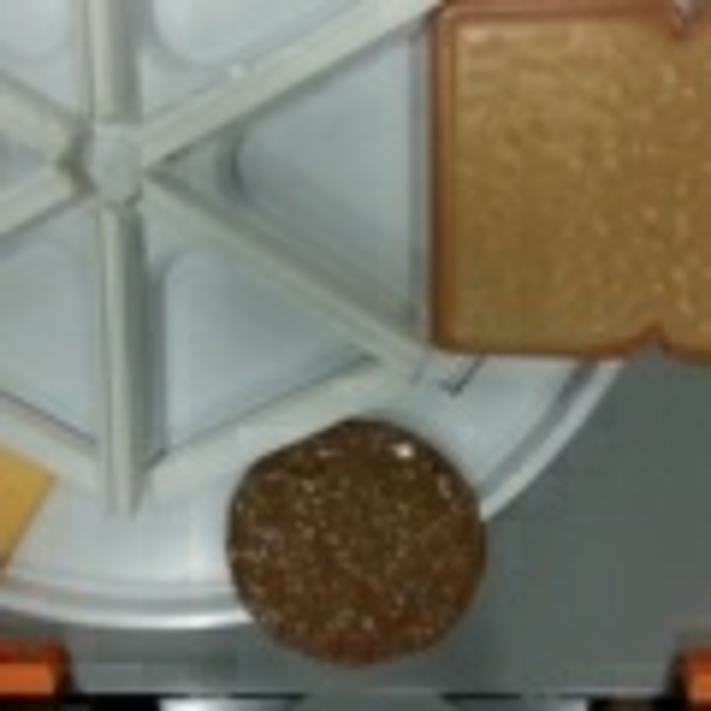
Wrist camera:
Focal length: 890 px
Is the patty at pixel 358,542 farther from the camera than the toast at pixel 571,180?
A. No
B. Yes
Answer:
B
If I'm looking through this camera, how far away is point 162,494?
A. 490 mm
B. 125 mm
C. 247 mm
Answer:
C
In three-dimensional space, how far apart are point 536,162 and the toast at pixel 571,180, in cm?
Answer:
0.9 cm
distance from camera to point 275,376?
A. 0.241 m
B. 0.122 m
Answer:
A
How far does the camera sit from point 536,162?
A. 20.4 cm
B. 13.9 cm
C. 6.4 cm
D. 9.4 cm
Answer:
A
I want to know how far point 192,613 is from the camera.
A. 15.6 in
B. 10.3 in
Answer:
B
